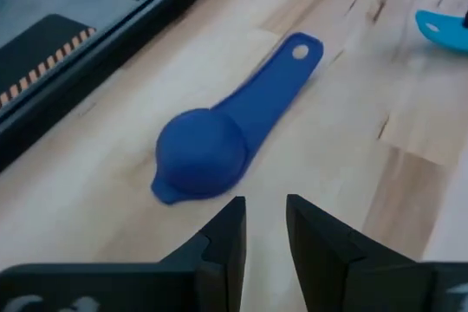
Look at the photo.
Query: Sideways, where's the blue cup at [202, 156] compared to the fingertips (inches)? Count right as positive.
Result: -1.1
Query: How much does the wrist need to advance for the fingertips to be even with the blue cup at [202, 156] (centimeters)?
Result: 3.3
